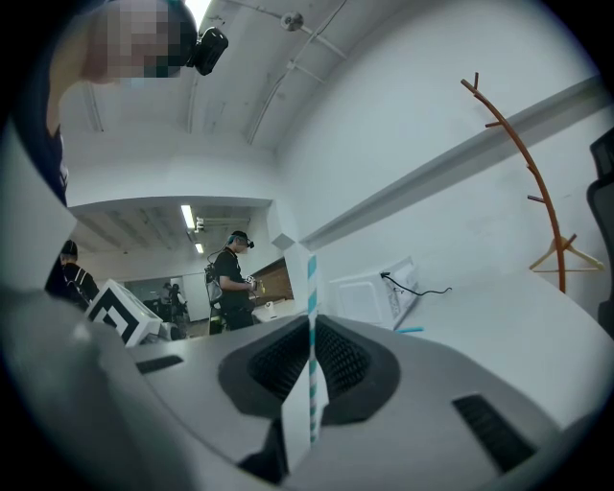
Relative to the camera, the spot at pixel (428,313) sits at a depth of 50.4 cm.
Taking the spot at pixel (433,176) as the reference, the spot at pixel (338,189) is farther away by 48.1 cm.
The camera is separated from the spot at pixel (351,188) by 110.7 cm.
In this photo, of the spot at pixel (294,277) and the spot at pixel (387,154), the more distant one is the spot at pixel (294,277).
